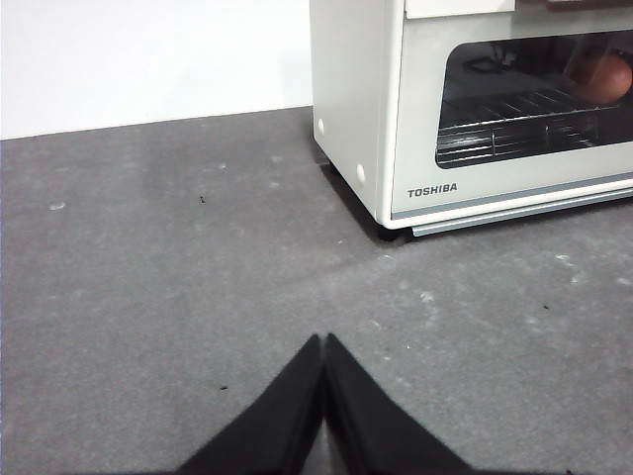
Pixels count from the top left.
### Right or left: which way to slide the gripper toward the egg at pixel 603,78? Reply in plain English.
Compared with the jaws, the egg at pixel 603,78 is off to the right.

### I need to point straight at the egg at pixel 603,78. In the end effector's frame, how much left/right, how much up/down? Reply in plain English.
Aligning the claw with the egg at pixel 603,78 in the gripper's frame takes 210 millimeters to the right and 65 millimeters up.

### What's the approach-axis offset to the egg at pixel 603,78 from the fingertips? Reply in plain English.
Along the gripper's pointing direction, the egg at pixel 603,78 lies ahead of the fingertips by 256 millimeters.

